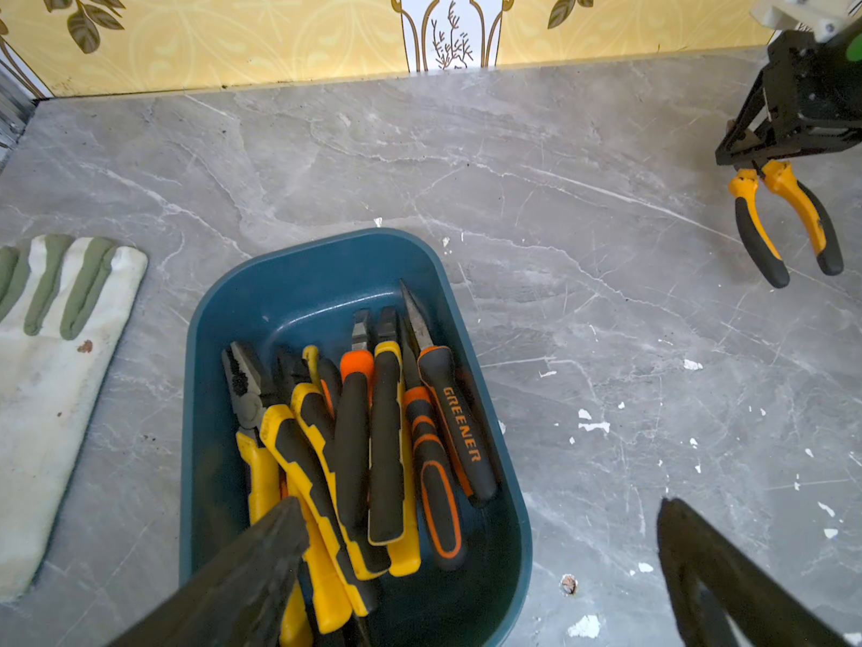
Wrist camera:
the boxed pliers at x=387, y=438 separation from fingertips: 0.107 meters.
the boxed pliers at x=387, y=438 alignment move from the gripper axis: Left 0.047 meters, down 0.054 meters.
